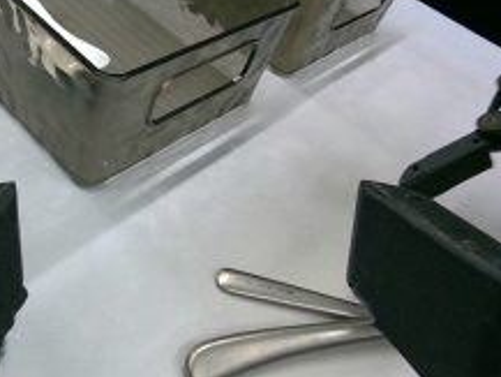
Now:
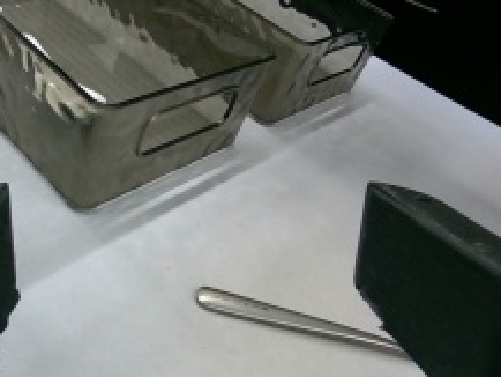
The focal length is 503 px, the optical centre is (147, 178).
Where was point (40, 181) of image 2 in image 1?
[41, 154]
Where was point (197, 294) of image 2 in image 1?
[217, 277]
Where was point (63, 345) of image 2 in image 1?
[76, 343]
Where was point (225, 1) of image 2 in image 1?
out of view
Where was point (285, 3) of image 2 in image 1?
out of view
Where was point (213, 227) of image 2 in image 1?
[231, 198]
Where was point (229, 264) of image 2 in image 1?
[250, 240]
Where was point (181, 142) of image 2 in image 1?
[194, 105]
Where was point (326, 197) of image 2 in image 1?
[351, 157]
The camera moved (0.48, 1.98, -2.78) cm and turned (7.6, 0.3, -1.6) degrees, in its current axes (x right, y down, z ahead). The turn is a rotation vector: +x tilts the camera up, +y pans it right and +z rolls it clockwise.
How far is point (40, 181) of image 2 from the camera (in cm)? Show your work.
Match in image 1: (41, 154)
Lens distortion: small
With the camera's turn undone = (41, 154) rotated by (-7.6, -0.3, 1.6) degrees = (38, 218)
Disparity in y = 218 - 181 = 37 px
Pixels from centre = 218 - 178 = 40 px
Depth = (focal length * move down - pixels from centre * move ahead) / disparity = (503 * 1.98 - 40 * (-2.78)) / 37 = (995.94 - (-111.2)) / 37 = 1107.14 / 37 = 29.9 cm
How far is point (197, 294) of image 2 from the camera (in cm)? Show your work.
Match in image 1: (217, 277)
Lens distortion: small
With the camera's turn undone = (217, 277) rotated by (-7.6, -0.3, 1.6) degrees = (213, 350)
Disparity in y = 350 - 294 = 56 px
Pixels from centre = 350 - 178 = 172 px
Depth = (focal length * move down - pixels from centre * move ahead) / disparity = (503 * 1.98 - 172 * (-2.78)) / 56 = (995.94 - (-478.16)) / 56 = 1474.1 / 56 = 26.3 cm
